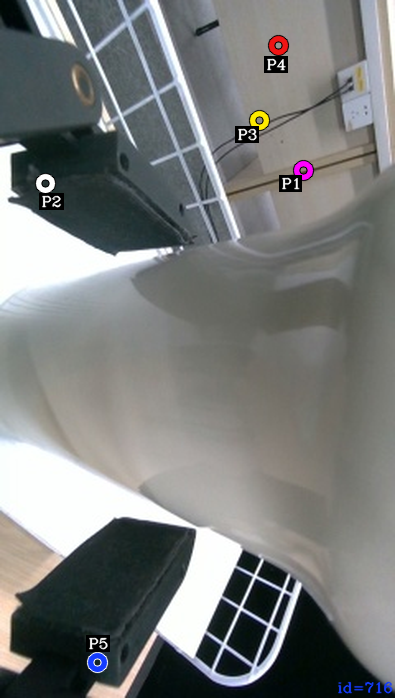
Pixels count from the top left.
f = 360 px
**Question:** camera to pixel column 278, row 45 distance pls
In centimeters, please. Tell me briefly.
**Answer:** About 112.6 centimetres from the camera.

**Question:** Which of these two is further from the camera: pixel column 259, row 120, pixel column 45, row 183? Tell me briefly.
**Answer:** pixel column 259, row 120

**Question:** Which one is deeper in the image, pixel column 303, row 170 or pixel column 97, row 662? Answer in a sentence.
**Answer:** Pixel column 303, row 170 is deeper.

